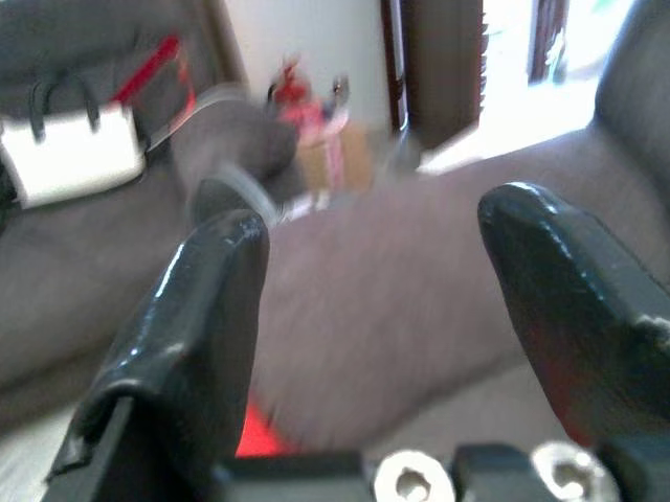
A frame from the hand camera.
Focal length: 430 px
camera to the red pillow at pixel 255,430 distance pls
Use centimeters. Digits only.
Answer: 42.3
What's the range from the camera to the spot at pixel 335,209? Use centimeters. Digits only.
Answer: 53.7
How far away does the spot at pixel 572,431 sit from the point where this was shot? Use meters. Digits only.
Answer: 0.072
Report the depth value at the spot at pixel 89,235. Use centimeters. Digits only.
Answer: 91.0
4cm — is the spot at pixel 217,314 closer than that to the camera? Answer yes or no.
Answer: No
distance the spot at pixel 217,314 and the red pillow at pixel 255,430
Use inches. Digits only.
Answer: 16.0
